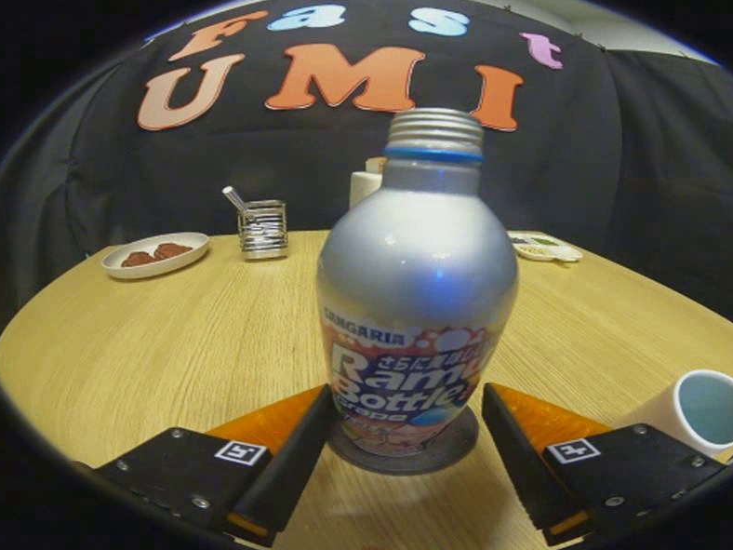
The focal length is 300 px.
deeper object, point (520, 170) vs the coaster at (448, 452) ... point (520, 170)
point-to-point distance the plate at (156, 254)–point (145, 249) (cm) ... 7.5
depth reading for the bottle at (415, 283) (cm) ... 7.4
estimated depth of point (169, 214) (cm) ... 55.7
distance the bottle at (415, 283) to the coaster at (448, 452) (cm) ... 11.6
point (445, 234) distance from viewpoint (cm) ... 7.5
lens-to-plate at (156, 254) distance (cm) ... 39.6
